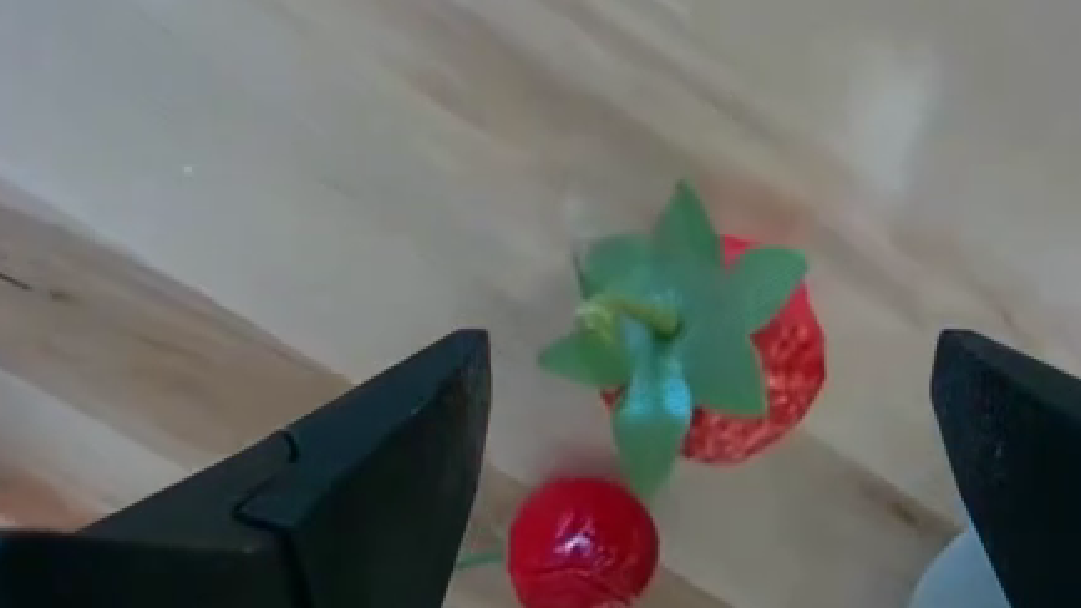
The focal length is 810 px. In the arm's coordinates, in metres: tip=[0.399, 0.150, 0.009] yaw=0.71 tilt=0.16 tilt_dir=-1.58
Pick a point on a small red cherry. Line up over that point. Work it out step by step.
Small red cherry: at (581, 544)
Spot straight below the gripper: (731, 372)
Error right in the image ~ -0.024 m
Error up in the image ~ -0.042 m
Image right, in the arm's axes = (cos(yaw), sin(yaw)) = (cos(0.71), sin(0.71)) = (0.758, 0.652)
Image up, in the arm's axes = (-sin(yaw), cos(yaw)) = (-0.652, 0.758)
Move = error right * image right + error up * image up = -0.024 * (0.758, 0.652) + (-0.042) * (-0.652, 0.758) = (0.009, -0.047) m
New position = tip + move = (0.399, 0.150) + (0.009, -0.047) = (0.408, 0.103) m
Distance to move = sqrt(0.009**2 + (-0.047)**2) = 0.048 m
Lined up before moving (within 0.02 m)? 0.048 >= 0.02, so no
